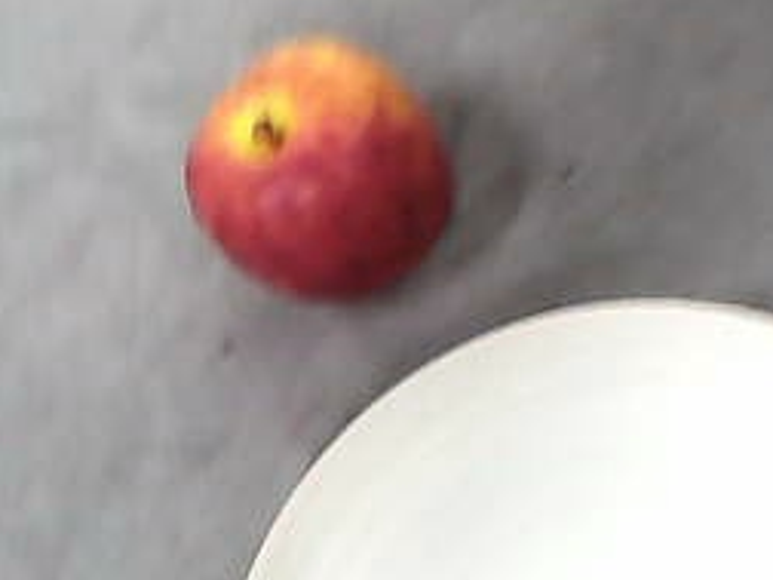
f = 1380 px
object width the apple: 0.07 m
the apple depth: 0.38 m
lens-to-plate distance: 0.34 m
